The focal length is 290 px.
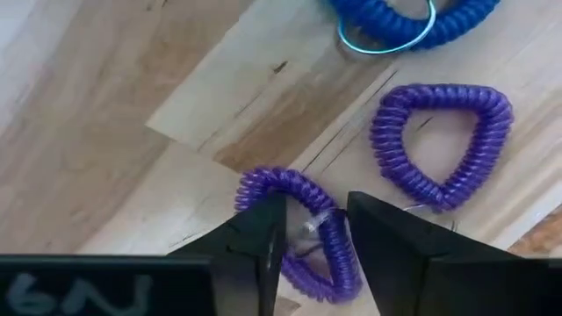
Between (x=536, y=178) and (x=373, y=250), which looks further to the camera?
(x=536, y=178)

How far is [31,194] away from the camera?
0.090m

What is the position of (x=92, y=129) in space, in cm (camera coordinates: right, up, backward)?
(-5.9, 1.0, -8.7)

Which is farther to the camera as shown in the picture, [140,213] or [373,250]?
[140,213]

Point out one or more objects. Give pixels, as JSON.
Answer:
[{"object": "purple coil ring", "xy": [302, 230]}, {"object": "blue coil ring", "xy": [406, 16]}]

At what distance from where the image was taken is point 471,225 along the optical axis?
98mm

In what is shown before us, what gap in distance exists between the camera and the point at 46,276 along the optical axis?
0.037 meters

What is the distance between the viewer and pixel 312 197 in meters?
0.090

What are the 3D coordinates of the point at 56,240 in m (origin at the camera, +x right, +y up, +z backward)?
(-0.075, -0.026, -0.094)

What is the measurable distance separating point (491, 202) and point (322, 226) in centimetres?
5.9

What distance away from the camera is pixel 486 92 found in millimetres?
85

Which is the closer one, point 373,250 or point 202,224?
point 373,250

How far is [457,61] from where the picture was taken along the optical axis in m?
0.087

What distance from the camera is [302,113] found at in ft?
0.290

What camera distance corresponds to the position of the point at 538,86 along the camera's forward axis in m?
0.090
